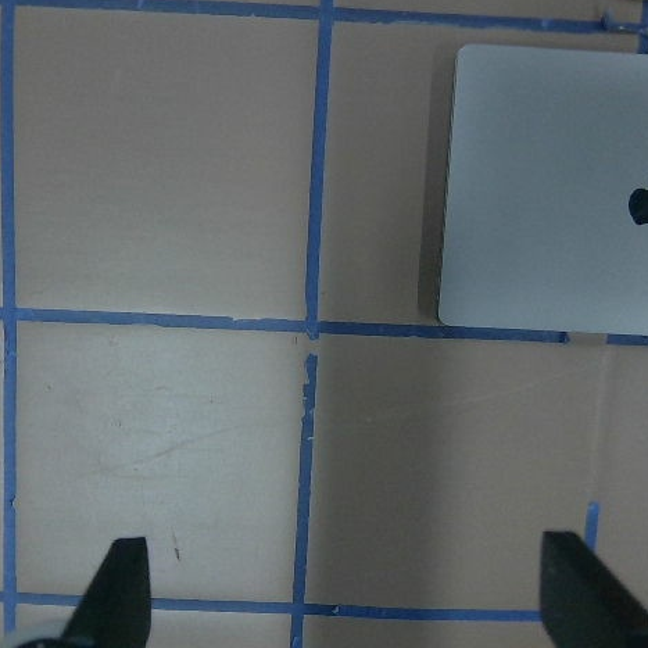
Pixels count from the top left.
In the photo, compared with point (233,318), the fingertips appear lower.
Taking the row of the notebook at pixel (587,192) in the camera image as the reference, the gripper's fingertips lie below it.
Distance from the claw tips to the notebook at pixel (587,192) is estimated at 431 mm.
